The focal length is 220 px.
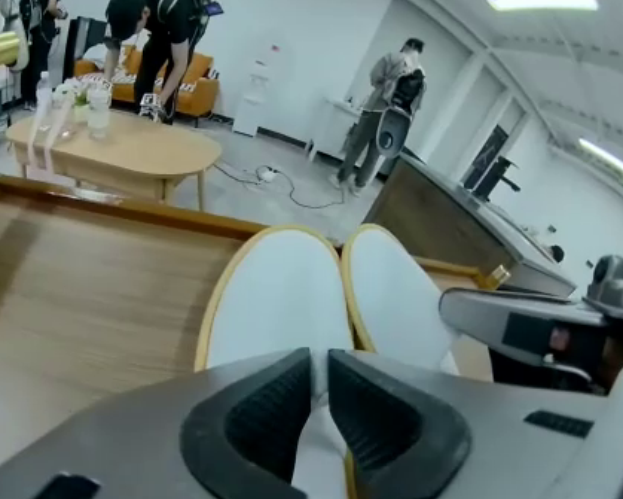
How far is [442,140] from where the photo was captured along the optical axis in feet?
10.742

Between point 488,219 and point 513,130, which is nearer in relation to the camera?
point 488,219

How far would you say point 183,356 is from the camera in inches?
4.71

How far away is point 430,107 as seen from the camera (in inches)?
114.04

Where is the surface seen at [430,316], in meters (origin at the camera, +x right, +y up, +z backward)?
(0.085, -0.048, -0.147)

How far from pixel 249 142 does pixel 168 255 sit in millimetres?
2633

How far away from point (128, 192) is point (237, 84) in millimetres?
2603

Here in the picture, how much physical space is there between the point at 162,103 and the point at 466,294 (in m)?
1.612

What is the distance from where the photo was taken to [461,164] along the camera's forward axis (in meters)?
3.544

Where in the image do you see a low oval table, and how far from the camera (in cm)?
(116, 148), 59.9 cm

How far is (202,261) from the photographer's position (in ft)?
0.553

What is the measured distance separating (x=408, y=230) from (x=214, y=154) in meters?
0.773

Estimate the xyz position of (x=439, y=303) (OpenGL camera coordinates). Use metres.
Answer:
(0.094, -0.040, -0.151)

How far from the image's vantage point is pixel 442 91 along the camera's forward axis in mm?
2727

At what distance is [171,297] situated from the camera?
140mm

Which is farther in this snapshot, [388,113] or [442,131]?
[442,131]

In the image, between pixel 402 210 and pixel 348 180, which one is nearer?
pixel 402 210

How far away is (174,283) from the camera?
14.7cm
